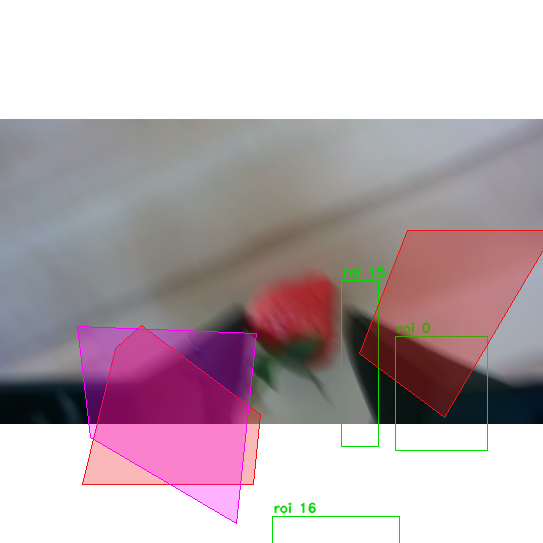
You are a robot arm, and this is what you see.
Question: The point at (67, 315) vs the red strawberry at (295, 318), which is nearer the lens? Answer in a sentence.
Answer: Between the point at (67, 315) and the red strawberry at (295, 318), the one closer to the camera is the red strawberry at (295, 318).

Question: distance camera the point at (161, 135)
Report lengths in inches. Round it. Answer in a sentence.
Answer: From the viewpoint of this photo, the point at (161, 135) is 4 inches away.

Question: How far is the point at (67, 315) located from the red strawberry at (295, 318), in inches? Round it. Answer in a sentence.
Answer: The real-world distance between the point at (67, 315) and the red strawberry at (295, 318) is approximately 4 inches.

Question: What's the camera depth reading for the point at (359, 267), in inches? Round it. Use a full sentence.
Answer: The camera's distance to the point at (359, 267) comes out to 4 inches.

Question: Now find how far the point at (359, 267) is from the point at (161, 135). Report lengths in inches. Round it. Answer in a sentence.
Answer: The real-world distance between the point at (161, 135) and the point at (359, 267) is approximately 3 inches.

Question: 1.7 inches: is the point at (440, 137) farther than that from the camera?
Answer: Yes

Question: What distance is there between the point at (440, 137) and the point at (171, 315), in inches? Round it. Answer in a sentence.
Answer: distance from the point at (440, 137) to the point at (171, 315) is roughly 5 inches

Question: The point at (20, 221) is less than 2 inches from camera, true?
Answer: No

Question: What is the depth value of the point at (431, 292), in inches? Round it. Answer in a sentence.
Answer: The distance from the camera to the point at (431, 292) is 4 inches.

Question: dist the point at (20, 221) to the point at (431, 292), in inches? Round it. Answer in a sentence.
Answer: Between the point at (20, 221) and the point at (431, 292), the distance is 6 inches.

